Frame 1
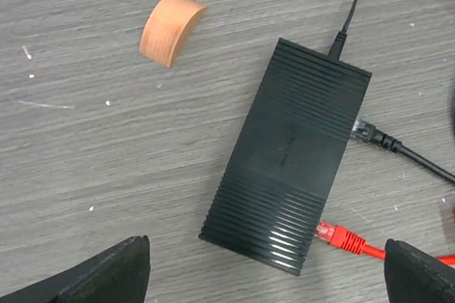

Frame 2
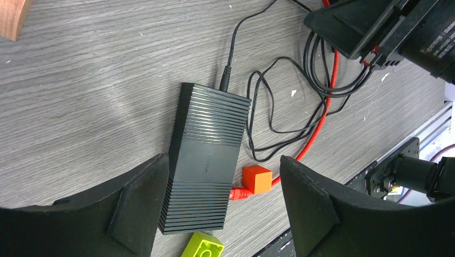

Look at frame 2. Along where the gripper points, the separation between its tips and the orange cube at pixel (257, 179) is 0.041m.
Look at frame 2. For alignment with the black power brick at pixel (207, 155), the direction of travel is left.
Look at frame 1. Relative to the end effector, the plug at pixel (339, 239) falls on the right.
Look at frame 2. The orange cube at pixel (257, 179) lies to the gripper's right.
